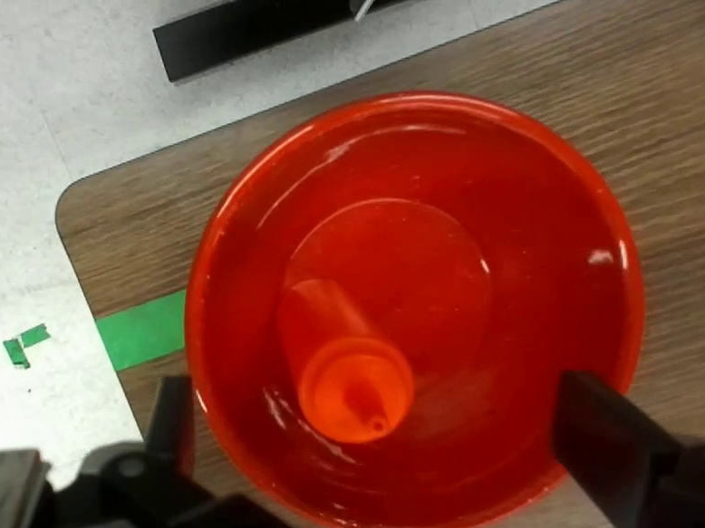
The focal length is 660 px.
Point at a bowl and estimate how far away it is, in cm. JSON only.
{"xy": [520, 225], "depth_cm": 25.0}
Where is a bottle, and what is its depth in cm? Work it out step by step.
Pixel: (352, 371)
Edge pixels: (298, 399), (375, 328)
Span in the image = √((375 - 298)² + (399 - 328)²) = 105 px
Actual span ≈ 3.2 cm
Depth = focal length × actual span / span in the image = 660 × 3.2 / 105 = 20.1 cm
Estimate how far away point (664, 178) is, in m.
0.272
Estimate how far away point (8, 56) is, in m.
0.907
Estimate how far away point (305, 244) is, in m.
0.264
